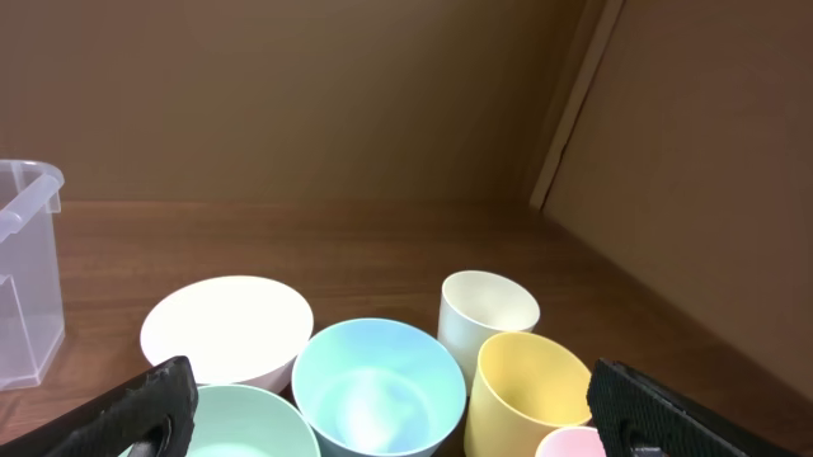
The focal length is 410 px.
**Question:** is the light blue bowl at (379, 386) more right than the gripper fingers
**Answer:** no

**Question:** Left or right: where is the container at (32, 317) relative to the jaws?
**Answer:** left

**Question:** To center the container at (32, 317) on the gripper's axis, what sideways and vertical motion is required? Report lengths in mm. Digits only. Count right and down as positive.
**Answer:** -250, 99

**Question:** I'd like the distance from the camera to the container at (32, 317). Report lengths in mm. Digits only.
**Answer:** 275

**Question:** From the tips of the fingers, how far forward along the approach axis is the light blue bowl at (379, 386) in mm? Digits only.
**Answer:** 177

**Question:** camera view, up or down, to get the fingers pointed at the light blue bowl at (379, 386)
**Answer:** down

